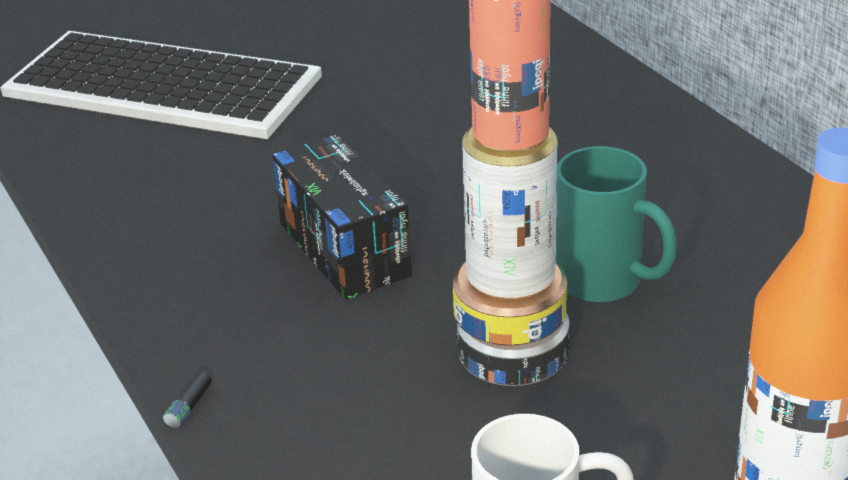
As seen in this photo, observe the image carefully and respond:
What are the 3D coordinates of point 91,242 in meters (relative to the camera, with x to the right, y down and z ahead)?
(-0.290, 0.002, 1.250)

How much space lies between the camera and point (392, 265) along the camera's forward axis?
1173mm

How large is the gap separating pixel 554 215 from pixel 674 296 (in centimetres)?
18.1

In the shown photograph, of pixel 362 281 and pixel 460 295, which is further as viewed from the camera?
pixel 362 281

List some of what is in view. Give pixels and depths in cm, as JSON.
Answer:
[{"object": "can", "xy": [510, 218], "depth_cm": 99.8}, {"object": "mug", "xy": [606, 224], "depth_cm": 110.8}]

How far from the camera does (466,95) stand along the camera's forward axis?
1.435 metres

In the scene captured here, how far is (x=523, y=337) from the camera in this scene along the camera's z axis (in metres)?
1.047

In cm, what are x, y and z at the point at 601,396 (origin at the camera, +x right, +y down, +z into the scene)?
(13.1, 11.6, 105.9)

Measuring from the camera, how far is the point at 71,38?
5.043 feet

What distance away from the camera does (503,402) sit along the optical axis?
3.470ft

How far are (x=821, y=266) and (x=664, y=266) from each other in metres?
0.323

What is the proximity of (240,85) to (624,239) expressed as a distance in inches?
19.35

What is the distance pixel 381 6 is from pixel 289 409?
67.3 cm

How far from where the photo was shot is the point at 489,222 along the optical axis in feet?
3.297

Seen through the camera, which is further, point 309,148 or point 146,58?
point 146,58

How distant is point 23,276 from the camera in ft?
7.956

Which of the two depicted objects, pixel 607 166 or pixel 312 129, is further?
pixel 312 129

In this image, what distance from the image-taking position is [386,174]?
1.321m
